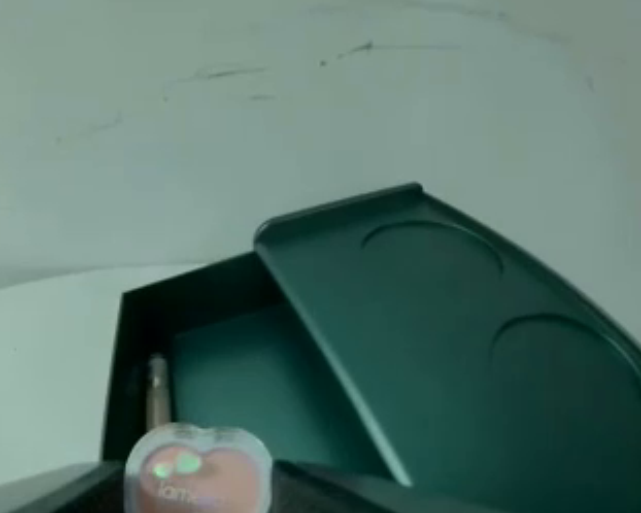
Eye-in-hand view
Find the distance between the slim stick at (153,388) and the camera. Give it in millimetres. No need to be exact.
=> The slim stick at (153,388) has a depth from the camera of 168 mm.
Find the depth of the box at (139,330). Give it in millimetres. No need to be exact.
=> By my estimate, the box at (139,330) is 188 mm from the camera.
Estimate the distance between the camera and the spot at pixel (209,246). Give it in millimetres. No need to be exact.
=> The distance between the lens and the spot at pixel (209,246) is 312 mm.
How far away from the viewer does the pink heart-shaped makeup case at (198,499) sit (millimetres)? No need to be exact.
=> The distance from the camera to the pink heart-shaped makeup case at (198,499) is 73 mm.
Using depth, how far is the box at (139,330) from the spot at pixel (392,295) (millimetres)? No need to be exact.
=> A straight line from the box at (139,330) to the spot at pixel (392,295) would be 166 mm long.
